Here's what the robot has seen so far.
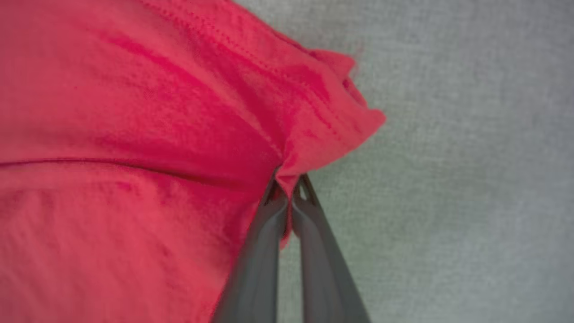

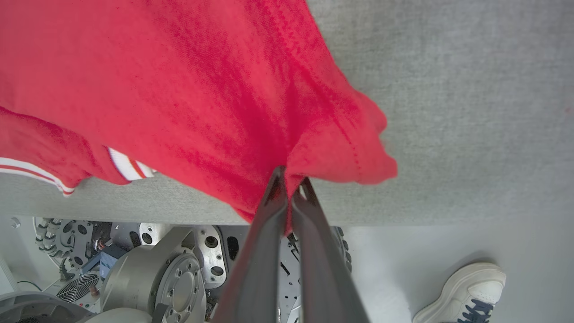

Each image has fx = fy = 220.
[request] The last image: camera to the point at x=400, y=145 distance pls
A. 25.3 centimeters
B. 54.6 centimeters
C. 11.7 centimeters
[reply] C.
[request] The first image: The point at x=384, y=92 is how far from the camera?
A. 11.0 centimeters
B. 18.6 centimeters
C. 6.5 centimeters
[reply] A.
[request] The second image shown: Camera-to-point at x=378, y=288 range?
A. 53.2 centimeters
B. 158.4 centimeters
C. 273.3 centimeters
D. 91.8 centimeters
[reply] A.
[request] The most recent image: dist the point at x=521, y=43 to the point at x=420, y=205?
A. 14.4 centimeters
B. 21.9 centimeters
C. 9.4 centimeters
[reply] C.
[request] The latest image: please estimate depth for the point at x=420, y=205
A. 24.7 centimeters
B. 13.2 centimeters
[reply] B.
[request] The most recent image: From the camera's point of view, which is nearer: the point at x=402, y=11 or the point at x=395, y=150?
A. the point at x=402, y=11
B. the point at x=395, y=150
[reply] A.
